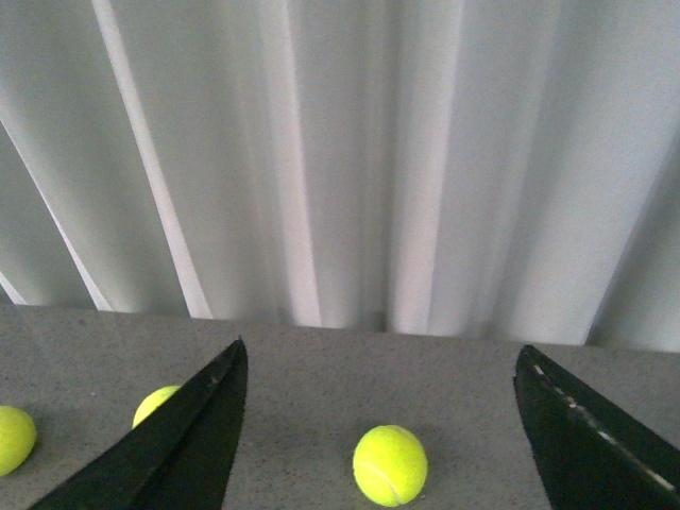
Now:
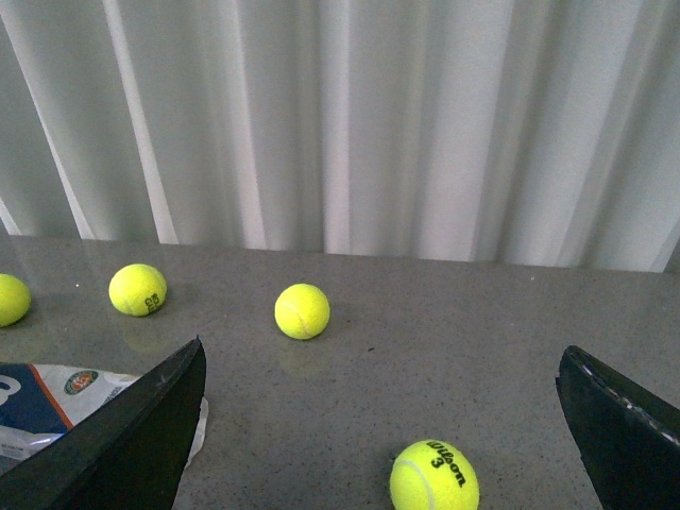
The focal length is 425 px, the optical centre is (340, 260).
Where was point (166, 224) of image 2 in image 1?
[197, 298]
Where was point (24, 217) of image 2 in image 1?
[29, 285]
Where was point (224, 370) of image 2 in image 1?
out of view
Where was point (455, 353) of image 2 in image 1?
out of view
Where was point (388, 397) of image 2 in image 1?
out of view
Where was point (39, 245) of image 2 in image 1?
[49, 323]
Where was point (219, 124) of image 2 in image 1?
[261, 185]
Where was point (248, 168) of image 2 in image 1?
[300, 241]
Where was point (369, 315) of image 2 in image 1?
[470, 449]
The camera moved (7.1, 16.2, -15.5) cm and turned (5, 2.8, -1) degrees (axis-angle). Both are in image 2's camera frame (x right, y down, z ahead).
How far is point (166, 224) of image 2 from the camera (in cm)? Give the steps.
In image 1: (197, 298)
Lens distortion: small
With the camera's turn undone = (197, 298) rotated by (-5, -2.8, 1) degrees = (171, 334)
Disparity in y = 334 − 224 = 110 px
Pixels from centre = 334 − 260 = 74 px
Depth = (focal length × move down − pixels from centre × move ahead) / disparity = (425 × 16.2 − 74 × (-15.5)) / 110 = (6885 − (-1147)) / 110 = 8032 / 110 = 73.0 cm
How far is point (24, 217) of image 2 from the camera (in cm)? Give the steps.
In image 1: (29, 285)
Lens distortion: small
With the camera's turn undone = (29, 285) rotated by (-5, -2.8, 1) degrees = (-8, 318)
Disparity in y = 318 − 217 = 101 px
Pixels from centre = 318 − 260 = 58 px
Depth = (focal length × move down − pixels from centre × move ahead) / disparity = (425 × 16.2 − 58 × (-15.5)) / 101 = (6885 − (-899)) / 101 = 7784 / 101 = 77.1 cm
